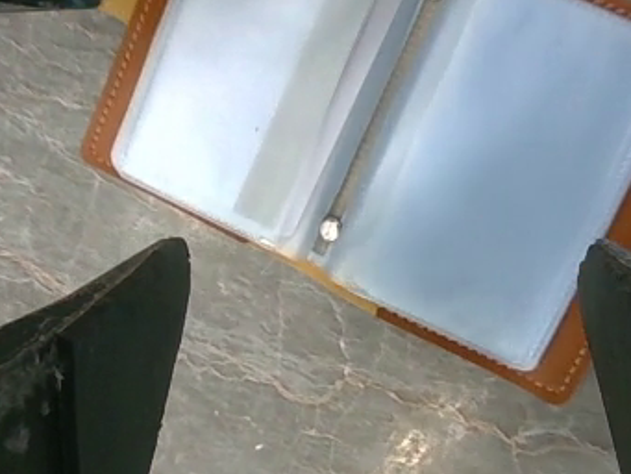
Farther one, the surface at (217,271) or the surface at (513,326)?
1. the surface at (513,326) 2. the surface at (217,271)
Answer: 2
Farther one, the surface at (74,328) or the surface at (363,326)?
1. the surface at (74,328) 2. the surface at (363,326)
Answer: 2
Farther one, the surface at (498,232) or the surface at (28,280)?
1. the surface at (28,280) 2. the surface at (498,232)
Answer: 1
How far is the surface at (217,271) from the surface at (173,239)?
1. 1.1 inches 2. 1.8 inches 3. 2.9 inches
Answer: 3
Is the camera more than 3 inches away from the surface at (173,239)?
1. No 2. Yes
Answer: 2
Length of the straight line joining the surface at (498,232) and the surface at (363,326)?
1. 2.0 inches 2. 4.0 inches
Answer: 1
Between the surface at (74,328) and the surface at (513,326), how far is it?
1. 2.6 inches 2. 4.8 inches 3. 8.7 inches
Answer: 2
